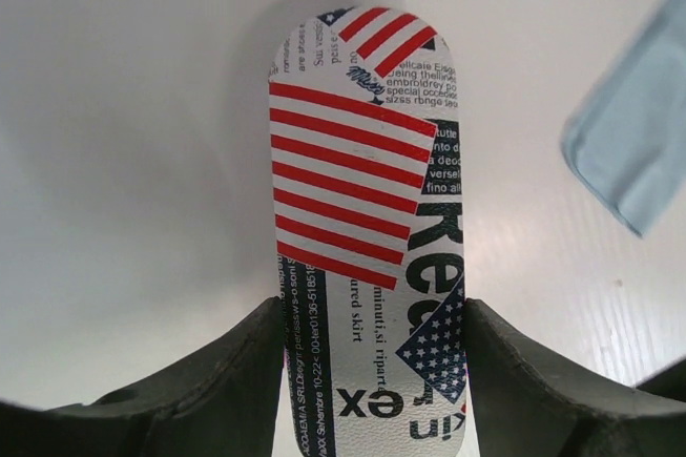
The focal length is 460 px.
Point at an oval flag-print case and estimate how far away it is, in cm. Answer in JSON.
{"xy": [365, 128], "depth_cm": 13.2}
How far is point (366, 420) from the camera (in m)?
0.15
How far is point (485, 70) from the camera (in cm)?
17.8
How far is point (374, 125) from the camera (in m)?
0.13
